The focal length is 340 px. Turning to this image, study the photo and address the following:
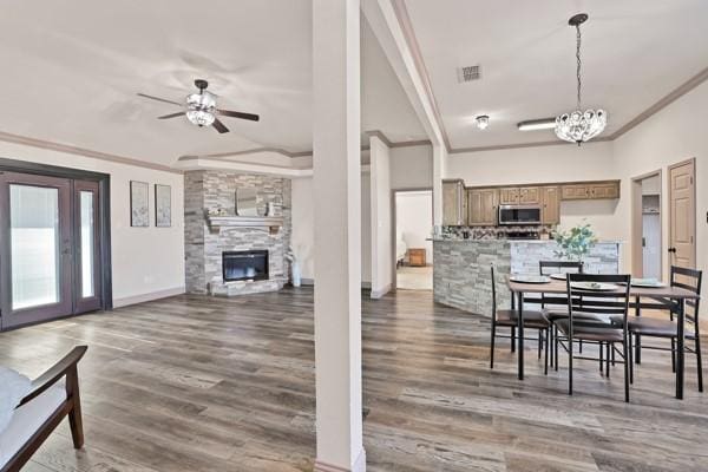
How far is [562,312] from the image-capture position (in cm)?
357

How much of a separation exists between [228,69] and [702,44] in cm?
499

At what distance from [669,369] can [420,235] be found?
29.0 feet

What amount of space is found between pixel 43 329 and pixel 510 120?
7.63m

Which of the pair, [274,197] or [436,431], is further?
[274,197]

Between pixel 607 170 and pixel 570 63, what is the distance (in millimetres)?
4106

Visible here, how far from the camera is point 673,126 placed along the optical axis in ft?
15.8

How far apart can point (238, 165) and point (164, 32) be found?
4.00 metres

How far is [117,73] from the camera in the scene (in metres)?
3.91

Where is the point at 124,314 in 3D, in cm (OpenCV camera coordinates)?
(-359, 123, 536)

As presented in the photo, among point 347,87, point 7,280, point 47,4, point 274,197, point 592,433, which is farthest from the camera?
point 274,197

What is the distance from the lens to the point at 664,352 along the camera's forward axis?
345cm

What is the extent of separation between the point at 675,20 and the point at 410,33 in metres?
2.36

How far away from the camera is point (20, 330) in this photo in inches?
180

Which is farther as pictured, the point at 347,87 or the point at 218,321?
the point at 218,321

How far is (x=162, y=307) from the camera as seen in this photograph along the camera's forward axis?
5820mm

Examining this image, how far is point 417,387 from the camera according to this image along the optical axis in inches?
108

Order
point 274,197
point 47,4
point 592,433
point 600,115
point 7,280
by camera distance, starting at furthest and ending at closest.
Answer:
point 274,197 → point 7,280 → point 600,115 → point 47,4 → point 592,433

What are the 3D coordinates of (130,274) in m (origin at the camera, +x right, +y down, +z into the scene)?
(-3.95, 0.68, 6.06)

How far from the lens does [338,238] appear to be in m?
1.66

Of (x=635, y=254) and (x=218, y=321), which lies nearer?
(x=218, y=321)

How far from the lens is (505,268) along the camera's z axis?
15.2ft

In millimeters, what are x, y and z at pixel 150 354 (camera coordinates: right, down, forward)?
(-2119, 1235, 3570)
